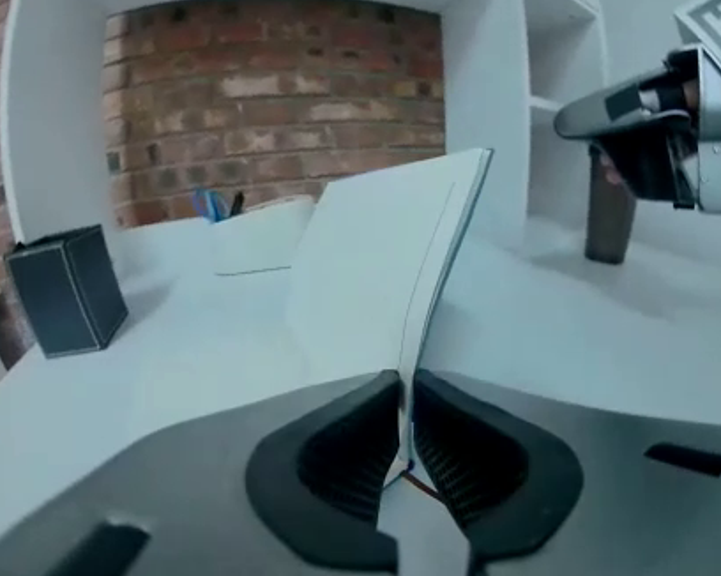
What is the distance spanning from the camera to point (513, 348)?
0.684ft

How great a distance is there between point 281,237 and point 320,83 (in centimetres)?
34.8

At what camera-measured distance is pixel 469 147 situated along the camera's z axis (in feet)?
1.430

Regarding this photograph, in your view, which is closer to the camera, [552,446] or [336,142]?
[552,446]

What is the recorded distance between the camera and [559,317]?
234mm

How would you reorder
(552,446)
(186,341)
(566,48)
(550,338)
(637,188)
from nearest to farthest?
(552,446), (637,188), (550,338), (186,341), (566,48)

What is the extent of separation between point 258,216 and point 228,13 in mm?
447

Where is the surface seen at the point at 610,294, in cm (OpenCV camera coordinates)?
(30.3, 2.1, 24.9)

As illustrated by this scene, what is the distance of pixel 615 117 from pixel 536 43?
0.615 meters

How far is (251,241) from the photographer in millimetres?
383

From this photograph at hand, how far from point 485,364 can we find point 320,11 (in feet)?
2.238

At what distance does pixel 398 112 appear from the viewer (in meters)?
0.515

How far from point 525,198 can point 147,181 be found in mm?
711

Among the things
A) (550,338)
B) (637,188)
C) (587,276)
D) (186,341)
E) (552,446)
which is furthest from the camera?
(587,276)

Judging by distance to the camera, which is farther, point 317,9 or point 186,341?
point 317,9

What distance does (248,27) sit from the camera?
0.365 metres

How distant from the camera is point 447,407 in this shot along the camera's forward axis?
85 mm

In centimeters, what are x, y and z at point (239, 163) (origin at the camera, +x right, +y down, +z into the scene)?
(-25.2, -24.3, 48.7)

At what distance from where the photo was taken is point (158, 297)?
34.2cm

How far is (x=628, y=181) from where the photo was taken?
0.140m

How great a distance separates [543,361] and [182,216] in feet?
2.090

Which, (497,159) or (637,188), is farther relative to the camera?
(497,159)

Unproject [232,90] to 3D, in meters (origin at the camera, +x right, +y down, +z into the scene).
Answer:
(-0.267, -0.374, 0.419)
